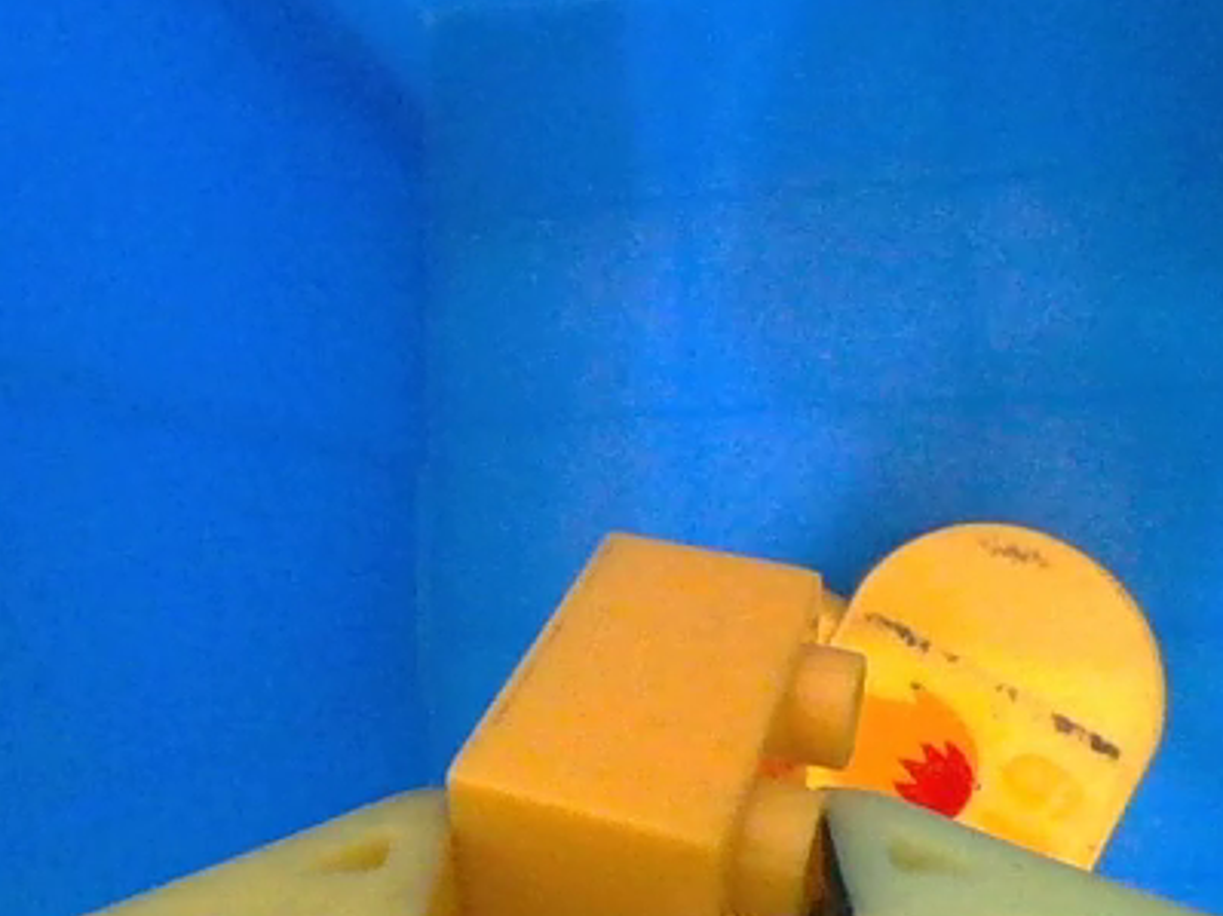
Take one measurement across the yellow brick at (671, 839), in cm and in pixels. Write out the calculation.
Actual size: about 2.5 cm
Edges: (444, 795), (814, 867)
Apparent size = sqrt((814 - 444)^2 + (867 - 795)^2) = 377 px
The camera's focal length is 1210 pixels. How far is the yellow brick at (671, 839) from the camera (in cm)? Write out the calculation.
Depth = focal length * actual size / apparent size = 1210 * 2.5 / 377 = 8.0 cm
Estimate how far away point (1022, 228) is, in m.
0.178
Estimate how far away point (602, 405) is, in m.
0.186
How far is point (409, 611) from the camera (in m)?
0.180
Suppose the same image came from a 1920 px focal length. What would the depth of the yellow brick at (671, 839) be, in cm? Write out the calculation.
Depth = focal length * actual size / apparent size = 1920 * 2.5 / 377 = 12.7 cm
